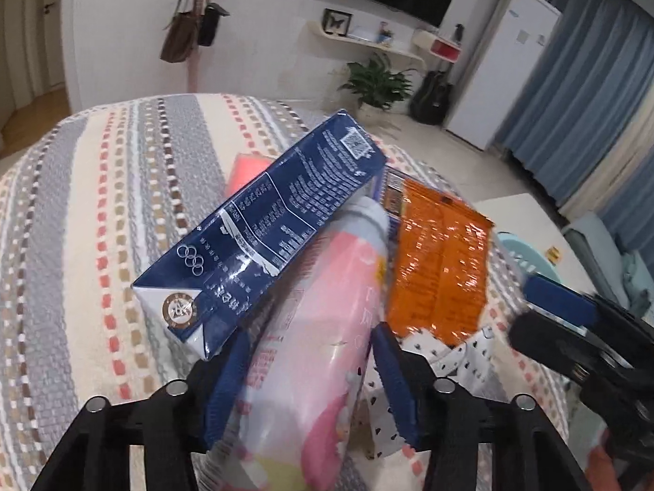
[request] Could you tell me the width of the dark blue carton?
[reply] around 3.4 centimeters
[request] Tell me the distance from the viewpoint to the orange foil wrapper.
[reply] around 17.7 centimeters
